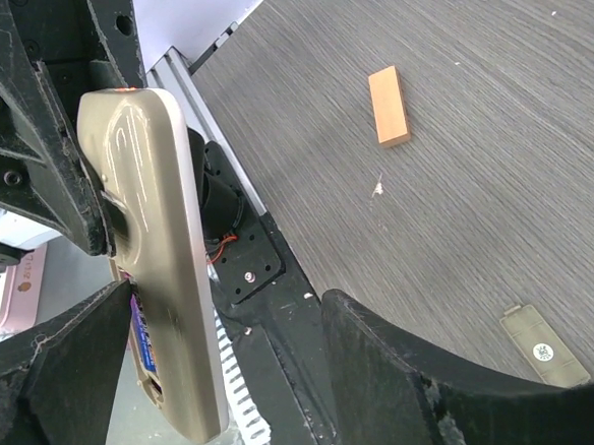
Q: Give me the depth of the remote control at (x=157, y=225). Report lengths in metres. Just the number.
A: 0.130
Q: Estimate the left/right move needed to align the gripper with the remote control. Report lengths in metres. Just the number. Positive means right.
A: -0.019
Q: In which lateral direction, left or right, does the battery sit relative to the gripper?
A: left
Q: In this picture, how far from the camera is the battery? Report lengths in metres. Just the number.
A: 0.164
